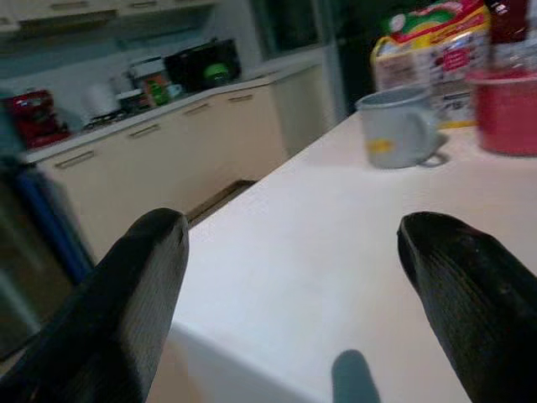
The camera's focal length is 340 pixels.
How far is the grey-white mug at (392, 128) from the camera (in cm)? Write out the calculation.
Actual size ~ 7.9 cm
Opposite edges: (365, 135), (436, 119)
Size in the image = sqrt((436 - 365)**2 + (135 - 119)**2) = 73 px
Depth = focal length * actual size / size in the image = 340 * 7.9 / 73 = 36.8 cm
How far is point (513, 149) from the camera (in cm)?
34.4
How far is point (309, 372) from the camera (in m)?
0.19
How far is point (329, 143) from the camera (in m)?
0.55
